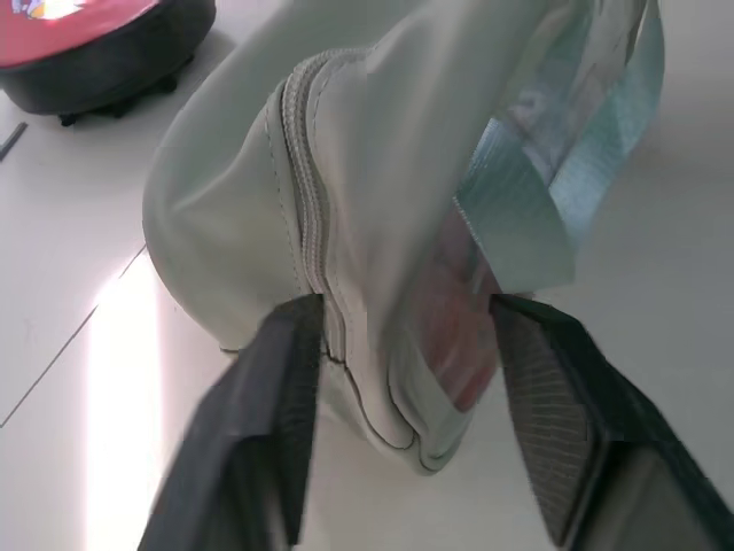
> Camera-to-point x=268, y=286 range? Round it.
~0.12 m
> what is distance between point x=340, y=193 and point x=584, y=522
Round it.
~0.07 m
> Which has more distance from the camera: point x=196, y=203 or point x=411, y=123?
point x=196, y=203
